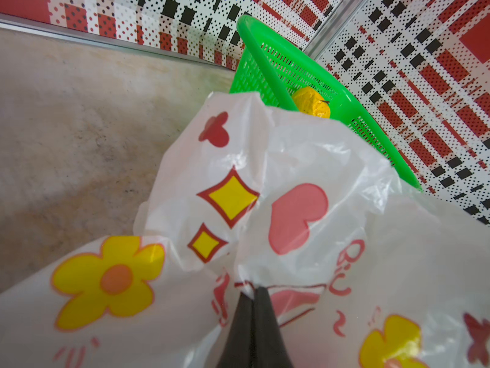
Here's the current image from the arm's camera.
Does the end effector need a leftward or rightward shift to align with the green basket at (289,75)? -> Hmm, right.
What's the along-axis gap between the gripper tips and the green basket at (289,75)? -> 0.334 m.
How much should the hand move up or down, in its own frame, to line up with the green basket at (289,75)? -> Shift 0.080 m up.
